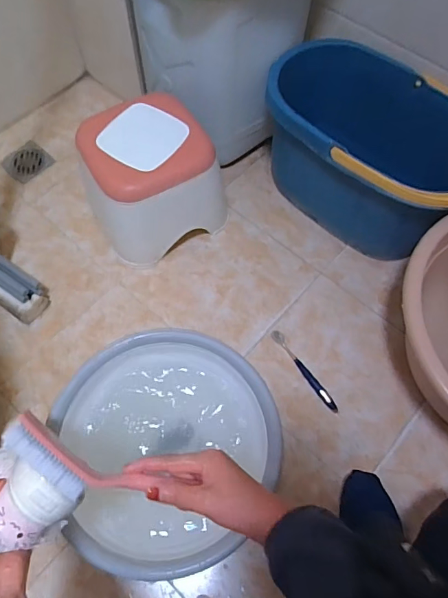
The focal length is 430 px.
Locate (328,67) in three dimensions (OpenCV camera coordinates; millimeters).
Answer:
(192, -423, 795)

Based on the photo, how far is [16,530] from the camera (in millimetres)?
406

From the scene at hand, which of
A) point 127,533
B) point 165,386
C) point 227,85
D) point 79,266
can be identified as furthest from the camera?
point 79,266

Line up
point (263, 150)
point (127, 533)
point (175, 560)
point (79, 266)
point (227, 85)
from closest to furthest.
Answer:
point (175, 560) → point (127, 533) → point (227, 85) → point (79, 266) → point (263, 150)

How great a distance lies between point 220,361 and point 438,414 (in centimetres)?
40.0

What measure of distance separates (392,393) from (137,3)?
0.859 meters

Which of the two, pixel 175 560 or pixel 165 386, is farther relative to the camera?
pixel 165 386

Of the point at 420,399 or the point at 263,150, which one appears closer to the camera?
the point at 420,399

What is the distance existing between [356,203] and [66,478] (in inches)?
26.36

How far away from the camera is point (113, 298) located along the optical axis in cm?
86.9

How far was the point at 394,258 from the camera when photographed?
2.726 feet

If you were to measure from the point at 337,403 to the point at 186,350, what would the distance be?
288 millimetres

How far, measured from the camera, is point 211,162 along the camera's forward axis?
31.27 inches

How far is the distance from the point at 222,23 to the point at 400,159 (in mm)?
388

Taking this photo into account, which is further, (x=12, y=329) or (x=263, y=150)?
(x=263, y=150)

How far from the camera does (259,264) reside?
2.948 feet

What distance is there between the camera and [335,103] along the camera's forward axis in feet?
2.665

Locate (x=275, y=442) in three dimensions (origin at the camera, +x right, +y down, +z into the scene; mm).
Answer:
(77, 212, 644)

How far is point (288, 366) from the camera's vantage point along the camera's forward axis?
0.808 m

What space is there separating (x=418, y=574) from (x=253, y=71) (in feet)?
2.620

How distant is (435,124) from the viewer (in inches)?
30.43

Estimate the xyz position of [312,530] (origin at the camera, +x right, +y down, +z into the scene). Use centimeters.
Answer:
(7.8, 20.6, 38.6)

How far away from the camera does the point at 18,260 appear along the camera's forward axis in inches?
35.20
